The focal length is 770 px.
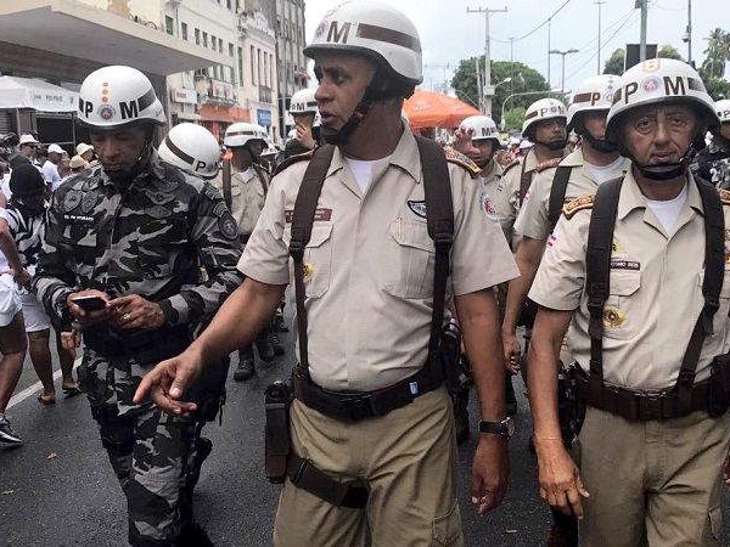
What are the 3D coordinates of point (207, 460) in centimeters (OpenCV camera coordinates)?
(-99, 117, 486)

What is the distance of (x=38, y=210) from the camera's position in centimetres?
567

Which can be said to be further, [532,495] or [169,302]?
[532,495]

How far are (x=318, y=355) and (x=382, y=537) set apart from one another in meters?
0.59

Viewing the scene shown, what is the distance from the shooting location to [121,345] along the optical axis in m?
3.23

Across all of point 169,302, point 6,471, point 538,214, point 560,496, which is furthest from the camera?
point 6,471

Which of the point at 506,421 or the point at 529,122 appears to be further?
the point at 529,122

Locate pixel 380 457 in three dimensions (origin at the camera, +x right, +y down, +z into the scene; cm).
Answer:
(5, 56, 233)

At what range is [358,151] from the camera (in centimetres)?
244

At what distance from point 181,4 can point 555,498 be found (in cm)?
3686

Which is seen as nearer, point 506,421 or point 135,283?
point 506,421

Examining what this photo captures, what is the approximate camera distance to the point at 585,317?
2.53 meters

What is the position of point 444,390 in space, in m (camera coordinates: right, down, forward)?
(0.25, 0.37, 2.45)

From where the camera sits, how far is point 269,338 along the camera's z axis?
7.38 metres

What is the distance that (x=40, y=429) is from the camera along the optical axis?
215 inches

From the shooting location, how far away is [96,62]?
79.1 feet

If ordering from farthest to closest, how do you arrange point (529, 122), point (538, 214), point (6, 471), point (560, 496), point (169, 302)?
1. point (529, 122)
2. point (6, 471)
3. point (538, 214)
4. point (169, 302)
5. point (560, 496)

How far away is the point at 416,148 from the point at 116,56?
76.0 ft

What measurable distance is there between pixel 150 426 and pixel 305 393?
3.29 feet

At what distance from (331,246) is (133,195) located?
1.30 metres

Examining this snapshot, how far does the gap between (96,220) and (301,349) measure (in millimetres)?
1329

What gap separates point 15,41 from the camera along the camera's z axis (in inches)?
751

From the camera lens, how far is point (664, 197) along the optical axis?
2.50m
